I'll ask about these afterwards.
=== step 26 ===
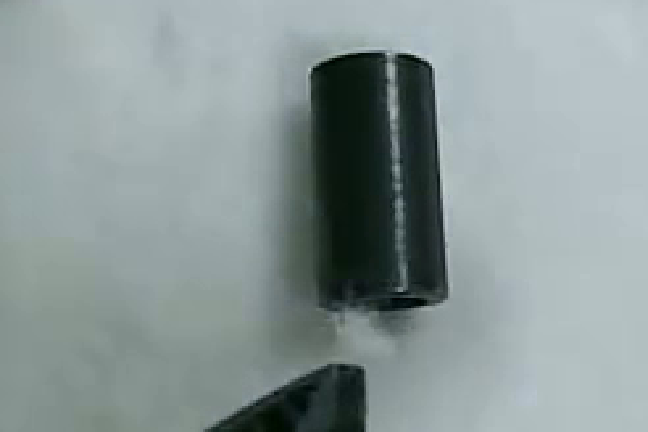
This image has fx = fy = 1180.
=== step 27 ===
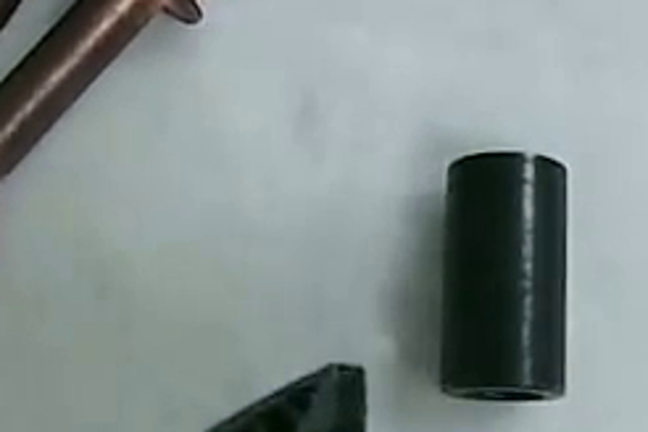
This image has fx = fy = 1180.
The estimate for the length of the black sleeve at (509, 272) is 3.5 centimeters.
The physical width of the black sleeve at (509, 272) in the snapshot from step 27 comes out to 1.7 centimeters.
